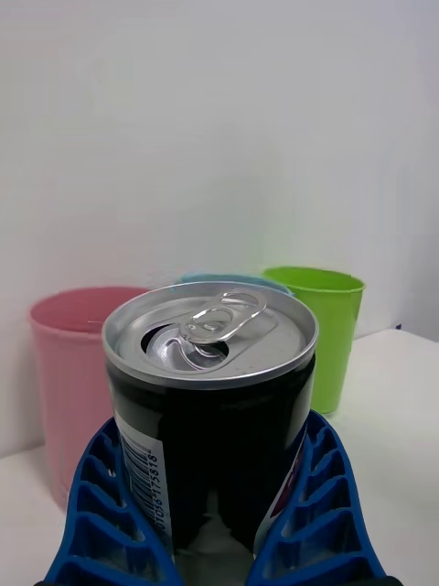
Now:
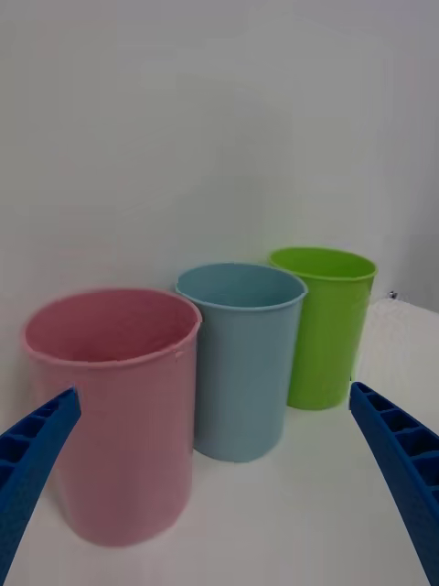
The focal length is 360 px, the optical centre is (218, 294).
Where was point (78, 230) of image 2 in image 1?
[86, 232]
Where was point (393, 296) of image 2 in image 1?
[398, 327]
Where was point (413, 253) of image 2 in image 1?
[419, 285]
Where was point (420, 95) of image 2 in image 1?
[419, 135]
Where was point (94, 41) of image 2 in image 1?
[112, 76]
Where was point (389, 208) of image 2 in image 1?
[390, 238]
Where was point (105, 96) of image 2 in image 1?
[118, 120]
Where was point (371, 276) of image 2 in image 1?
[357, 291]
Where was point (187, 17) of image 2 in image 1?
[193, 59]
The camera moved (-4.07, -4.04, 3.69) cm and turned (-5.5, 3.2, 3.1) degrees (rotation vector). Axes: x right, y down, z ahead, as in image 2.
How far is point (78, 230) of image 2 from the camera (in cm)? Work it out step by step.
Same point in image 1: (86, 232)
Lens distortion: small
Without the rotation = (86, 232) rotated by (5.5, -3.2, -3.1) degrees = (55, 202)
Parallax in y = 202 - 230 = -28 px
Pixels from centre = 202 - 294 = -92 px
Depth = (focal length · move down - pixels from centre · move ahead) / parallax = (360 · (-4.04) - (-92) · 3.69) / (-28) = (-1454.4 - (-339.48)) / (-28) = -1114.92 / (-28) = 39.8 cm
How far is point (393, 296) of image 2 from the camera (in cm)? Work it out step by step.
Same point in image 1: (398, 327)
Lens distortion: small
Without the rotation = (398, 327) rotated by (5.5, -3.2, -3.1) degrees = (374, 283)
Parallax in x = 374 - 393 = -19 px
Pixels from centre = 374 - 218 = 156 px
Depth = (focal length · move right - pixels from centre · move ahead) / parallax = (360 · (-4.07) - 156 · 3.69) / (-19) = (-1465.2 - 575.64) / (-19) = -2040.84 / (-19) = 107.4 cm
